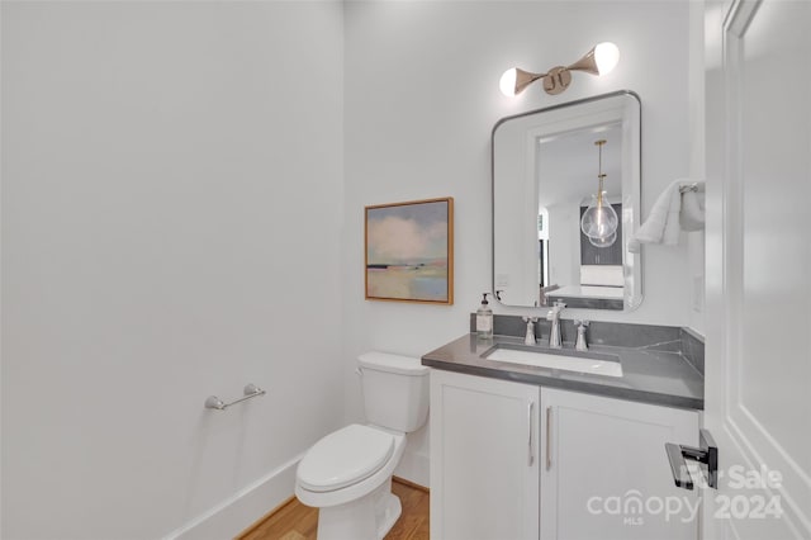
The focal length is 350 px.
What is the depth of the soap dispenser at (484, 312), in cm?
167.4
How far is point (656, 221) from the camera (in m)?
1.063
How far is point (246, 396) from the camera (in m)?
1.510
